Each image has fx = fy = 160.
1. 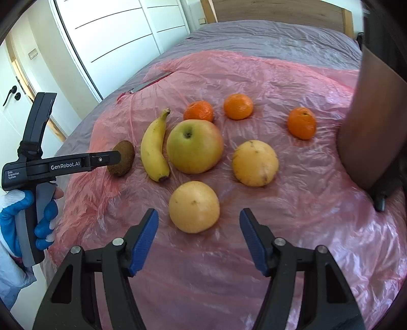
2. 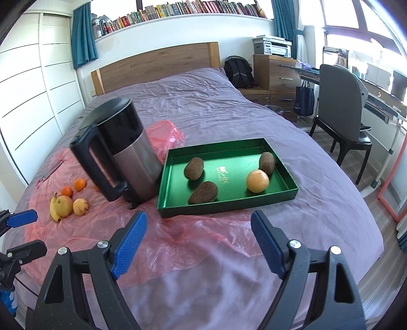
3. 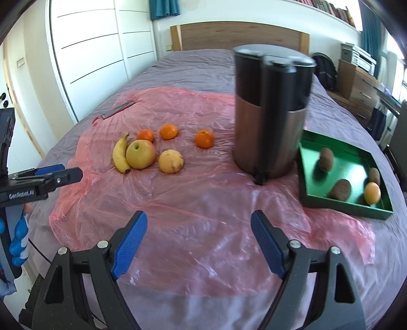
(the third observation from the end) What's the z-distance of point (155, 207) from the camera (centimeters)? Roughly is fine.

18

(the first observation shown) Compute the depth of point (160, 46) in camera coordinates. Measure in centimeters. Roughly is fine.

103

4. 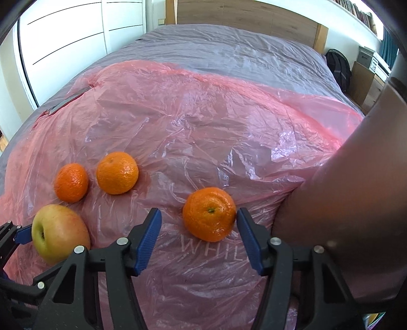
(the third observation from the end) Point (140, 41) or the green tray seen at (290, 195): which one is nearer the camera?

green tray seen at (290, 195)

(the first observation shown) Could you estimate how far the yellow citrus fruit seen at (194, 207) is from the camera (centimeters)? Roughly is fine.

14

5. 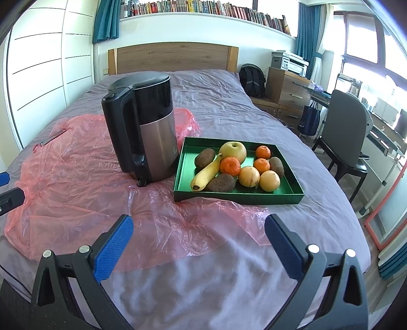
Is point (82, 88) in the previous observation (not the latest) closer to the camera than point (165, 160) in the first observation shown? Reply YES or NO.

NO.

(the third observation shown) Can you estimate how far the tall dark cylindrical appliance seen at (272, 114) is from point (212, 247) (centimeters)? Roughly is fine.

18

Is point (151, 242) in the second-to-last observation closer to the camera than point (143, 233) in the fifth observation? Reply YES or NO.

YES.

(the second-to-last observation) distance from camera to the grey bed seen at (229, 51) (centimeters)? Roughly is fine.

54

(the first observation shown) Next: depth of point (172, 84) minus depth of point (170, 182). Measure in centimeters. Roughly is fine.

15

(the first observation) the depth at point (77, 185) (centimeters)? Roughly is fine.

22

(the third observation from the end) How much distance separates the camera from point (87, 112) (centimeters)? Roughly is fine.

90

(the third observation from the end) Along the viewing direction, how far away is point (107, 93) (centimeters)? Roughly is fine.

104

